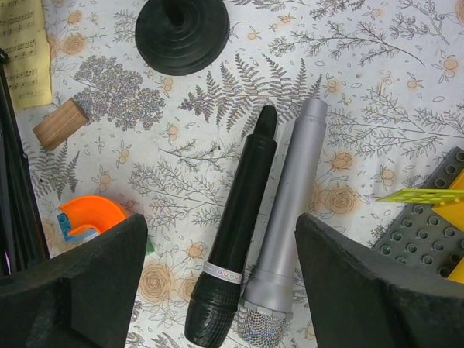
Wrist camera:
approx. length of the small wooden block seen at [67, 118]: 6 centimeters.
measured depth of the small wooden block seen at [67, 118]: 38 centimeters.
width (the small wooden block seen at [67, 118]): 3 centimeters.
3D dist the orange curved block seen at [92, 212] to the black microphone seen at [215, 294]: 15 centimeters.
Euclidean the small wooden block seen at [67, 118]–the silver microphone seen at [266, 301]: 29 centimeters.
